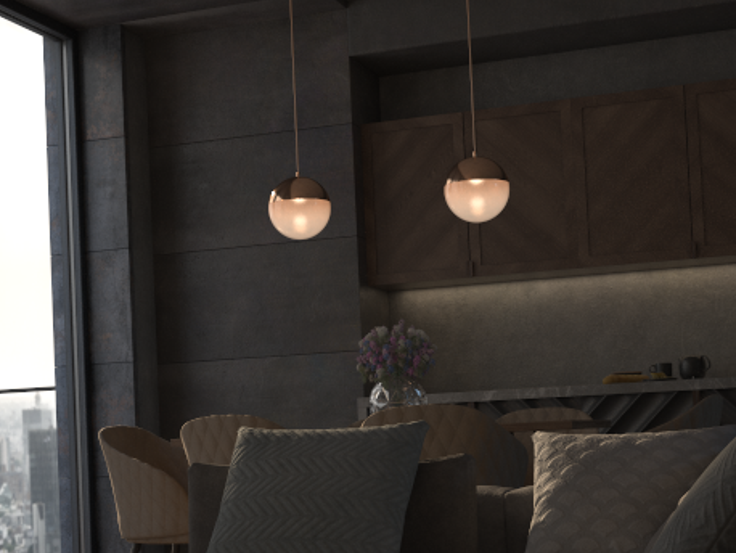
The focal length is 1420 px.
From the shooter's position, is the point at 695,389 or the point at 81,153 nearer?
the point at 695,389

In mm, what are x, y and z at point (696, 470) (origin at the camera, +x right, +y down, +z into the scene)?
(766, 452, 3290)

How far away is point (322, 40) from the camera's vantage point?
25.0ft

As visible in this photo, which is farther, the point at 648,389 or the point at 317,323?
the point at 317,323

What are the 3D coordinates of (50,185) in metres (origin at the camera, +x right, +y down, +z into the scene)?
(-1.65, -0.47, 7.41)

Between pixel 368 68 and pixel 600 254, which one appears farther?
pixel 368 68

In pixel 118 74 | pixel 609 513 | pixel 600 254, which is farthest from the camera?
pixel 118 74

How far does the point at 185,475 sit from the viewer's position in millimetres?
5720

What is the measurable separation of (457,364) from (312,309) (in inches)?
34.0

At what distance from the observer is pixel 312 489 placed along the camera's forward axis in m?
3.41

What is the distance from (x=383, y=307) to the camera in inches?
306

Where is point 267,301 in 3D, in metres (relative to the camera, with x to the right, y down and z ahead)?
(-0.54, 0.14, 7.59)

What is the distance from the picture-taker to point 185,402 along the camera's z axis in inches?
303

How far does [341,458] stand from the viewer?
3.46 m

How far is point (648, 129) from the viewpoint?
7.16 m

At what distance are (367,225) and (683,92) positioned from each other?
1755mm

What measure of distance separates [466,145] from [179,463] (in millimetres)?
2579

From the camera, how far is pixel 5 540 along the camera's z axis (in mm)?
6707

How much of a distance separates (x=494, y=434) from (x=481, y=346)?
3329mm

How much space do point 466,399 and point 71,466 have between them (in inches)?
82.4

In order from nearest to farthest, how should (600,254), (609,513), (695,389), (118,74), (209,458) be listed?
(609,513) < (209,458) < (695,389) < (600,254) < (118,74)

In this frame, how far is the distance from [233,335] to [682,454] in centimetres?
455

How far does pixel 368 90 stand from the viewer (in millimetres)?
7842
